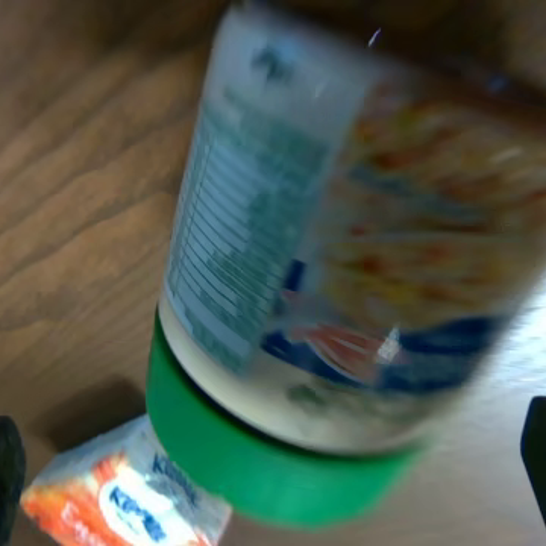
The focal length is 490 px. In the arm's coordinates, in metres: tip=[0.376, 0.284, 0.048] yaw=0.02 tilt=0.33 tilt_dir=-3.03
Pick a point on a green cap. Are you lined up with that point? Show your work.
Green cap: pixel (288, 486)
Where the gripper would land: (261, 451)
Error right in the image ≈ 0.007 m
Error up in the image ≈ -0.002 m
Image right, in the arm's axes = (cos(yaw), sin(yaw)) = (cos(0.02), sin(0.02)) = (1.000, 0.020)
Image up, in the arm's axes = (-sin(yaw), cos(yaw)) = (-0.020, 1.000)
Move = error right · image right + error up · image up = 0.007 · (1.000, 0.020) + (-0.002) · (-0.020, 1.000) = (0.007, -0.002) m
New position = tip + move = (0.376, 0.284) + (0.007, -0.002) = (0.383, 0.282) m
Distance to move = √(0.007² + (-0.002)²) = 0.007 m
Lined up (within 0.02 m)? 0.007 < 0.02, so yes
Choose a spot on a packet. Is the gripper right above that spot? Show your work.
Packet: pixel (109, 498)
Where the gripper would land: (261, 451)
Error right in the image ≈ -0.073 m
Error up in the image ≈ -0.083 m
Image right, in the arm's axes = (cos(yaw), sin(yaw)) = (cos(0.02), sin(0.02)) = (1.000, 0.020)
Image up, in the arm's axes = (-sin(yaw), cos(yaw)) = (-0.020, 1.000)
Move = error right · image right + error up · image up = -0.073 · (1.000, 0.020) + (-0.083) · (-0.020, 1.000) = (-0.071, -0.084) m
New position = tip + move = (0.376, 0.284) + (-0.071, -0.084) = (0.305, 0.200) m
Distance to move = √((-0.071)² + (-0.084)²) = 0.110 m
Lined up (within 0.02 m)? 0.110 ≥ 0.02, so no
